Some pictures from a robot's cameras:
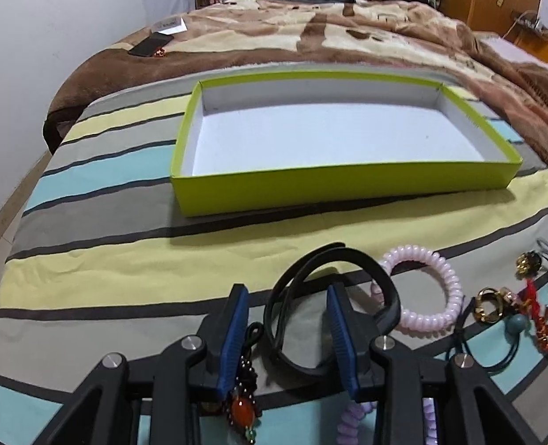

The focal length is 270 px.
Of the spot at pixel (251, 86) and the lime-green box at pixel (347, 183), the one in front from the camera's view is the lime-green box at pixel (347, 183).
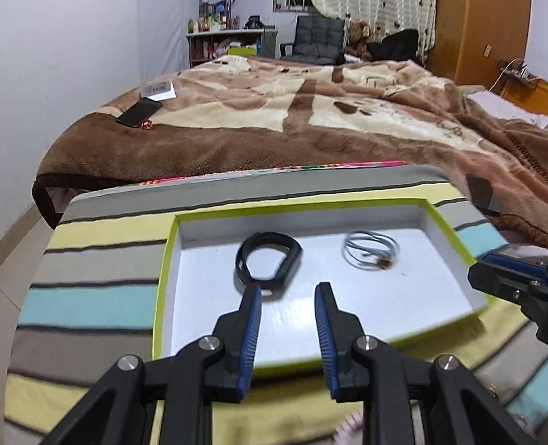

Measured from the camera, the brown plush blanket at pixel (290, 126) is six hundred sixty-five millimetres away.
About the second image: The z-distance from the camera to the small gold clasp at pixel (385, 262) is two hundred forty-nine millimetres.
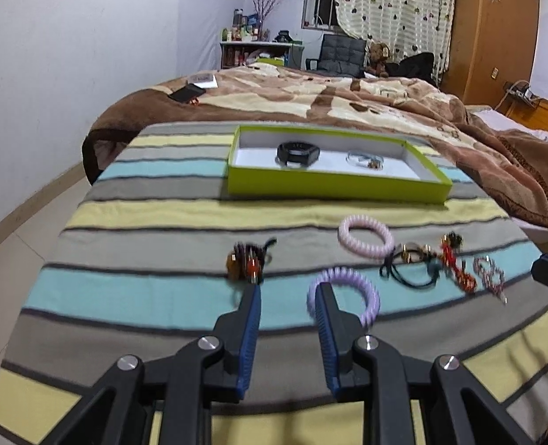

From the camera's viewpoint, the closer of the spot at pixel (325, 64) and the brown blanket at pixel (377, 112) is the brown blanket at pixel (377, 112).
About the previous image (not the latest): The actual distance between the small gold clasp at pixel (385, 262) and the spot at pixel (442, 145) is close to five hundred eighty millimetres.
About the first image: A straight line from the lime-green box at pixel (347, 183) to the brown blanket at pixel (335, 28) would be eight hundred seven millimetres long.
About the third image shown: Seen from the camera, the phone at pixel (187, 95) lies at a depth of eight hundred forty-three millimetres.
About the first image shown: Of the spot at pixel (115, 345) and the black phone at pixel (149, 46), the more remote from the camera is the black phone at pixel (149, 46).
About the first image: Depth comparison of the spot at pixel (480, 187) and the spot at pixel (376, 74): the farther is the spot at pixel (376, 74).
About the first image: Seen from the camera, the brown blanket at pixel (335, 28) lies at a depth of six hundred eighty-seven millimetres.
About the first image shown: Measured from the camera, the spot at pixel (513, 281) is one hundred twenty-seven millimetres away.
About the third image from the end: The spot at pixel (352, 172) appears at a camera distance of one hundred fifty millimetres.
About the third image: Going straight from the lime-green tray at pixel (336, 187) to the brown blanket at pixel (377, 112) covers seven hundred sixty-eight millimetres.
